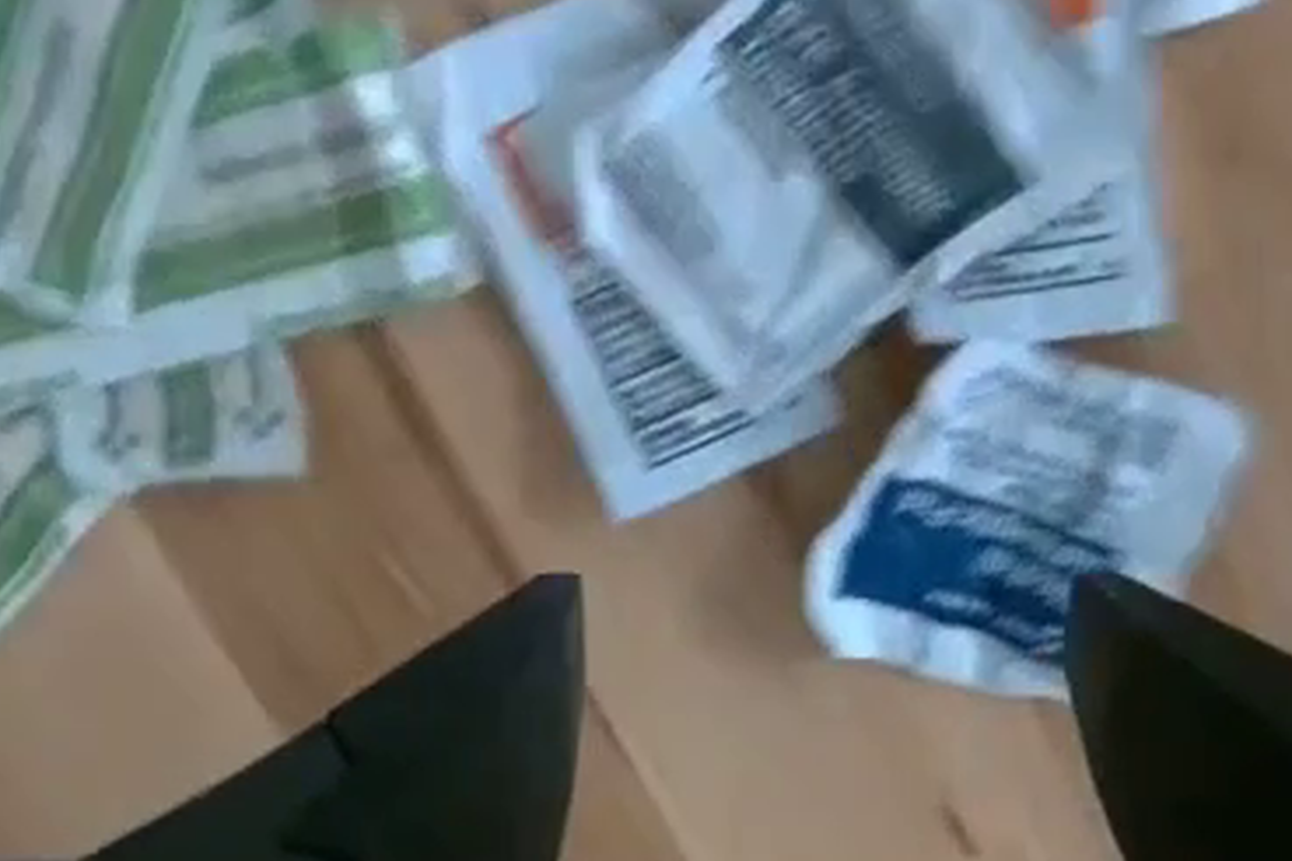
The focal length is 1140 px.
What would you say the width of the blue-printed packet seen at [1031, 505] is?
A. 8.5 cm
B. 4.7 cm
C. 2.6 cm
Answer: B
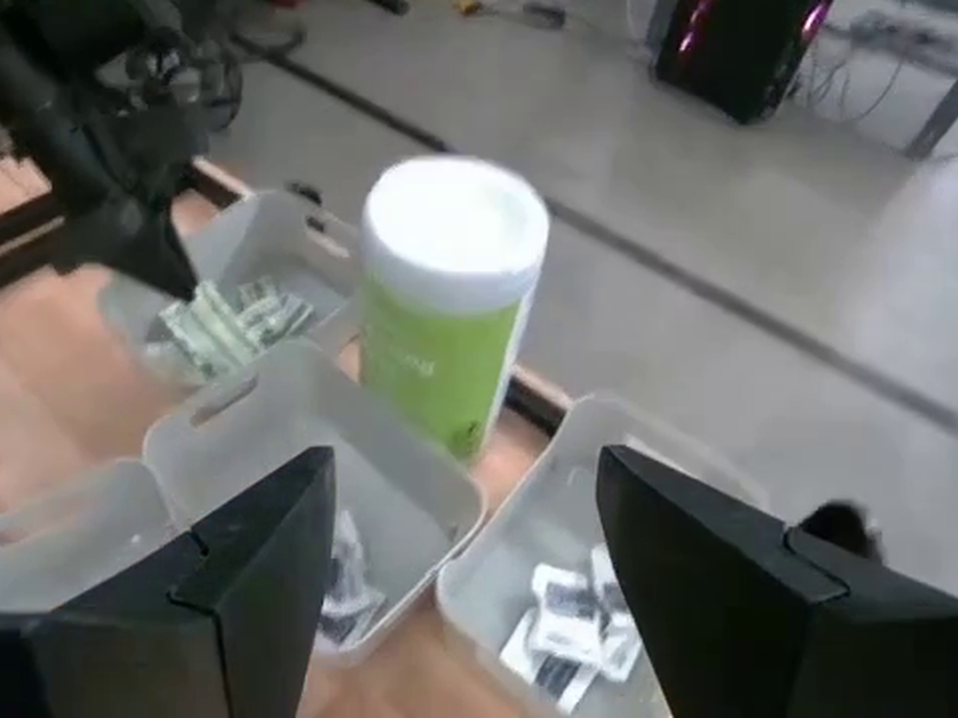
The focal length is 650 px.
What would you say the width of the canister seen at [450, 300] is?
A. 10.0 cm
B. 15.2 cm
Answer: A
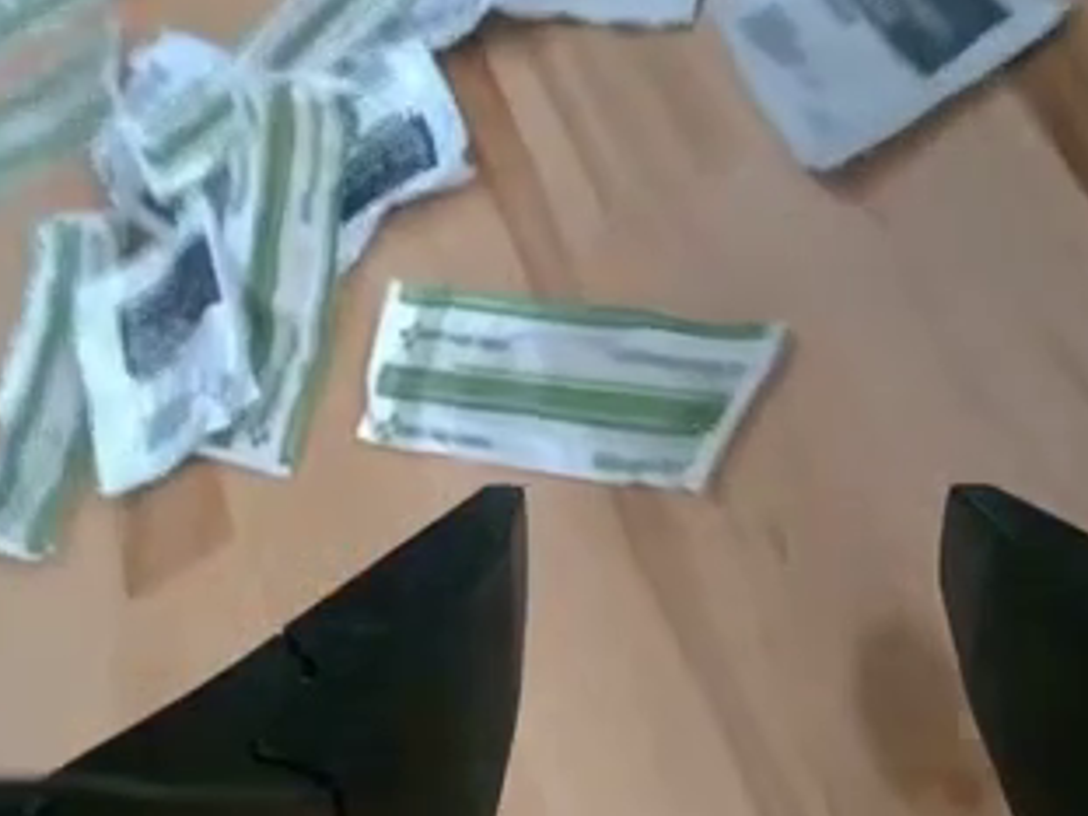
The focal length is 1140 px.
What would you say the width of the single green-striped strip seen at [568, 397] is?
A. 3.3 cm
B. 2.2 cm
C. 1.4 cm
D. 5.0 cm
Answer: A
